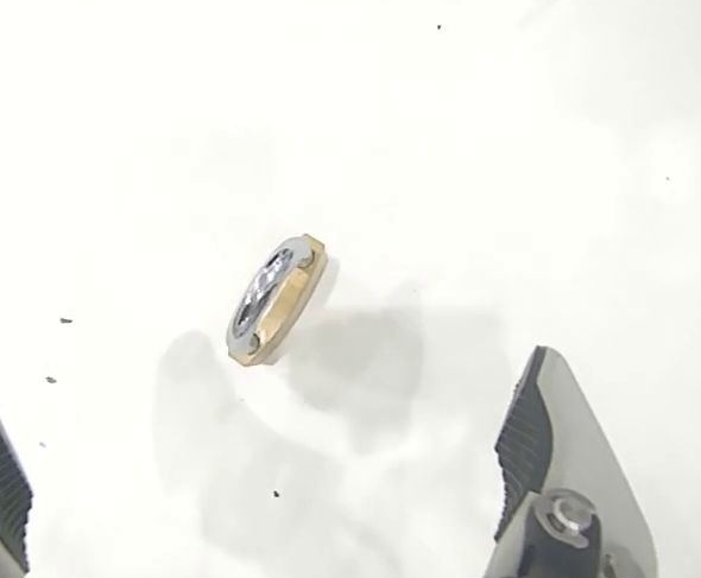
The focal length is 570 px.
(1) Could you work out the distance between the little gold lock at pixel [275, 303] and the surface at [117, 348]? (in mm) Roughly is fine.
Solution: around 86 mm
(2) please estimate depth for the little gold lock at pixel [275, 303]
(in mm) Roughly is fine.
Solution: around 155 mm
(3) Estimate the camera's range to the surface at [484, 432]. (in mm) Roughly is fine.
Solution: around 204 mm
(4) what depth is the surface at [48, 362] at
(in mm) Roughly is fine.
Solution: around 205 mm
(5) What distance separates the surface at [301, 361] from the surface at [392, 345]? (in mm) Roughly is fine.
Solution: around 33 mm
(6) Say the depth of the surface at [392, 345]. (in mm) Roughly is fine.
Solution: around 206 mm
(7) Camera-to-surface at [117, 348] range? (in mm) Roughly is fine.
Solution: around 205 mm
